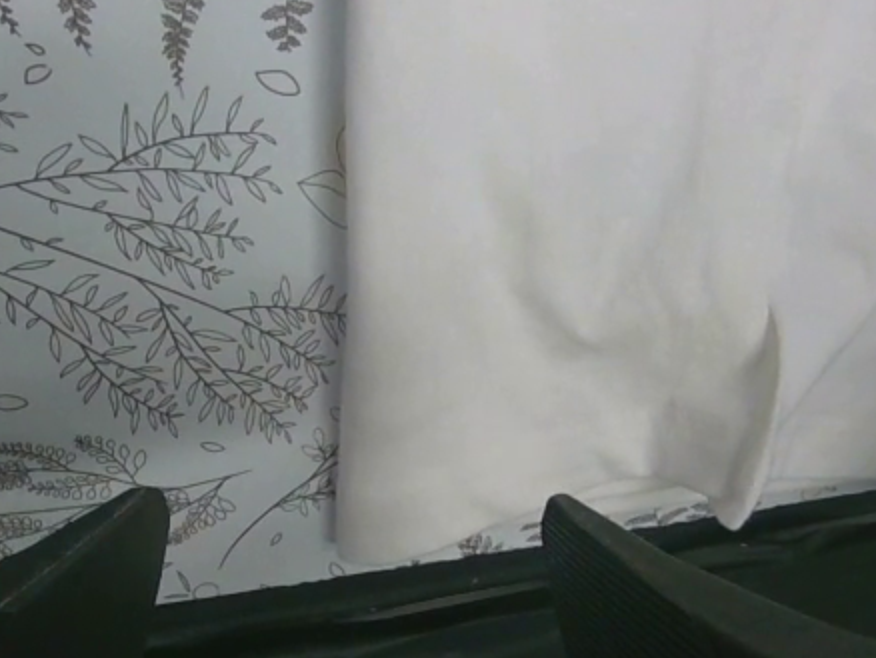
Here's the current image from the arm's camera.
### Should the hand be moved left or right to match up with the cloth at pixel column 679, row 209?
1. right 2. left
1. right

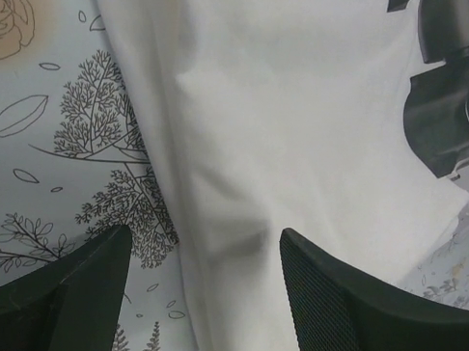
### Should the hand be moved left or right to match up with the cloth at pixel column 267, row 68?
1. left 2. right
2. right

